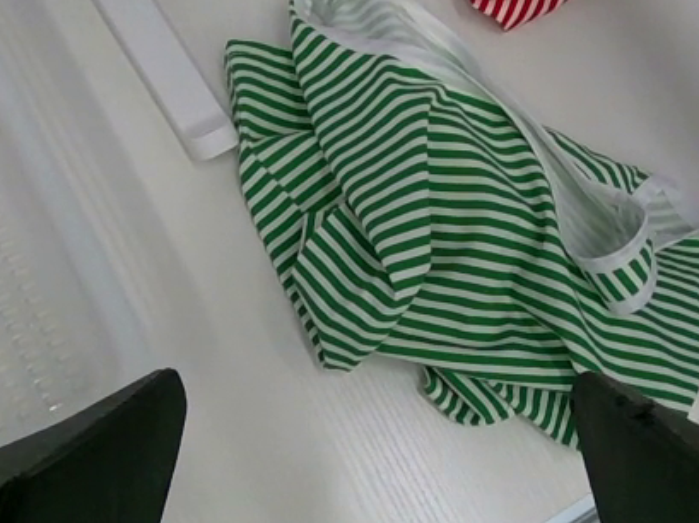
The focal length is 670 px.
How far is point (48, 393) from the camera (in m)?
0.369
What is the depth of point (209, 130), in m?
0.402
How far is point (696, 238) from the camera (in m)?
0.445
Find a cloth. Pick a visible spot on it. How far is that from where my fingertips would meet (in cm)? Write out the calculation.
Where the fingertips would meet: pixel (383, 393), depth ~ 14.9 cm
Cloth: pixel (445, 233), depth ~ 37.4 cm
Forward = object depth - fingertip depth = 37.4 - 14.9 = 22.5 cm
Right of the fingertips ~ 3.2 cm
Down from the fingertips ~ -6.1 cm
Distance = sqrt(forward**2 + right**2 + down**2) = sqrt(22.5**2 + 3.2**2 + (-6.1)**2) = 23.5 cm
